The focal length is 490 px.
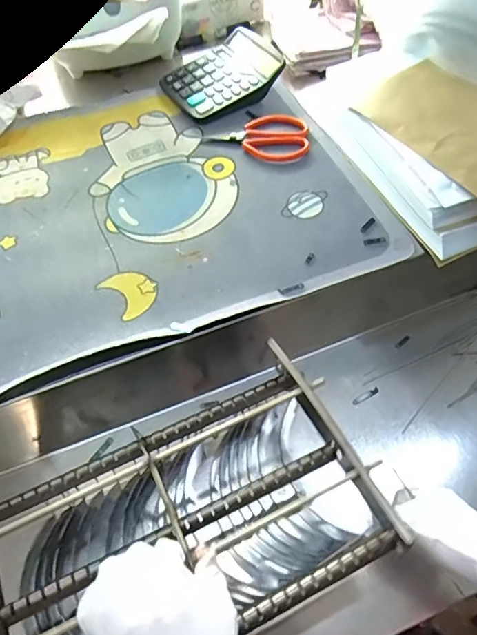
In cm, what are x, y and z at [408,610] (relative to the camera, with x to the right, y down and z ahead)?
(20.2, 34.8, 58.7)

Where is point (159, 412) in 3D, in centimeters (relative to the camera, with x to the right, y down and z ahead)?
(-9.5, 11.5, 59.4)

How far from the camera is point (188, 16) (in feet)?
2.364

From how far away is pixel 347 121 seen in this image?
59.0cm

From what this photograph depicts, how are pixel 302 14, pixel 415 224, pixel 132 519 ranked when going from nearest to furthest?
pixel 132 519 < pixel 415 224 < pixel 302 14

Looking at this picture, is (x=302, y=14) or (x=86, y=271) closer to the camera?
(x=86, y=271)

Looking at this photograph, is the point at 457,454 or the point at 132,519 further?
the point at 457,454

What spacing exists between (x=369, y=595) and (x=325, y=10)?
31.37 inches

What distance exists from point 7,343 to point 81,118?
0.327 meters

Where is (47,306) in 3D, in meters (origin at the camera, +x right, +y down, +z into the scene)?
(-0.191, -0.011, 0.496)

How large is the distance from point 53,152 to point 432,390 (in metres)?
0.547

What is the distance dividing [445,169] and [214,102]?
30.0 centimetres

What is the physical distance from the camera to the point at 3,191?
1.896 ft

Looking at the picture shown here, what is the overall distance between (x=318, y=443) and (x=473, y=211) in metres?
0.276

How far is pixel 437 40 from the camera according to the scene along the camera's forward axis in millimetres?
595

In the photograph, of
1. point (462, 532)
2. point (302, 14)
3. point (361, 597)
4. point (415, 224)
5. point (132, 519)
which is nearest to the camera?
point (462, 532)

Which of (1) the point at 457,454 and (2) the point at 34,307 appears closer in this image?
(2) the point at 34,307

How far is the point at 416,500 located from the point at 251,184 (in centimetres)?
37.1

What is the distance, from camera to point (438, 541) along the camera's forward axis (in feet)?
1.311

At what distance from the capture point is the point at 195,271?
51.2 cm

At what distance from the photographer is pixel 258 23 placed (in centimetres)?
76.6

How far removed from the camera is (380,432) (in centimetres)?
57.4

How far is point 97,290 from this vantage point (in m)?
0.503
